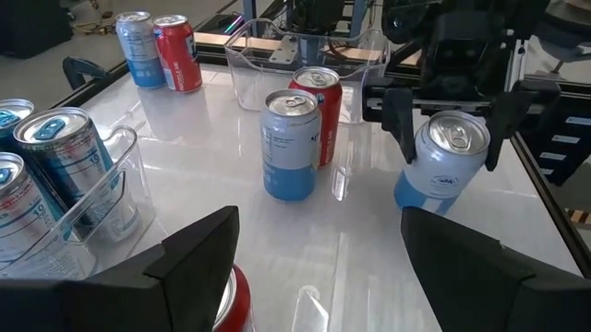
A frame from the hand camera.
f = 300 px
depth of point (181,225): 13.6 in
range to point (94,57): 111.7 in
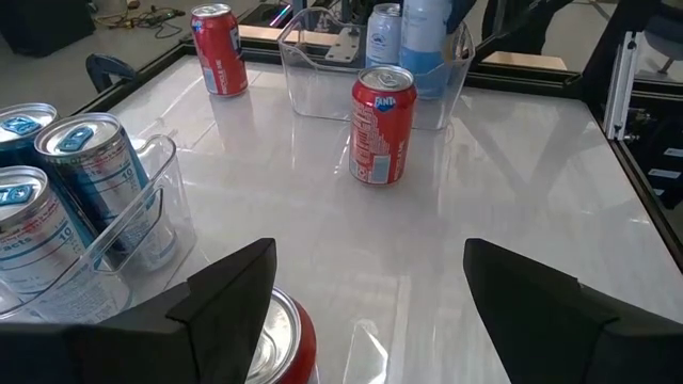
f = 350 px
depth of point (50,48): 109.6 in
range to point (6,116): 9.7 in
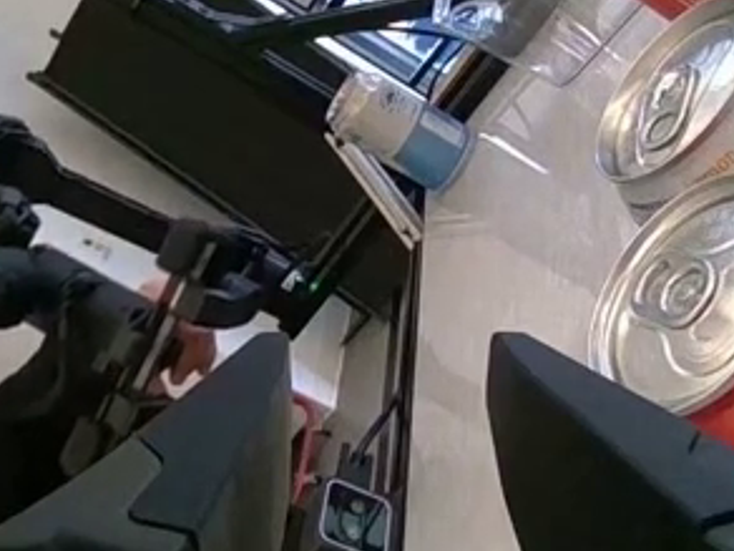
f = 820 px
depth of point (690,476): 2.7 in
range to point (219,401): 3.3 in
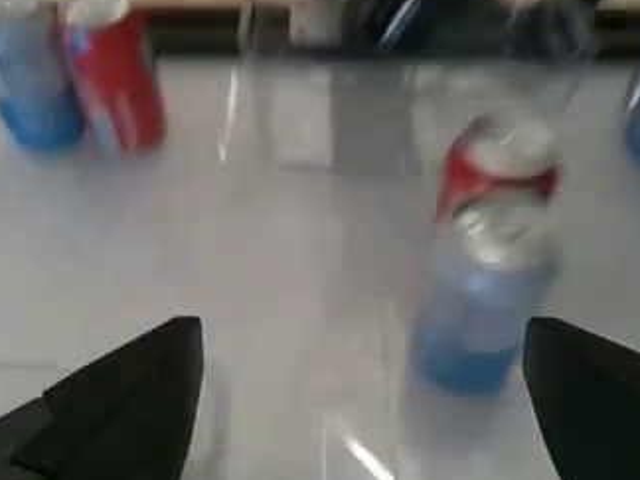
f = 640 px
depth of point (6,85): 19.4 in
range to point (216,56): 25.2 in
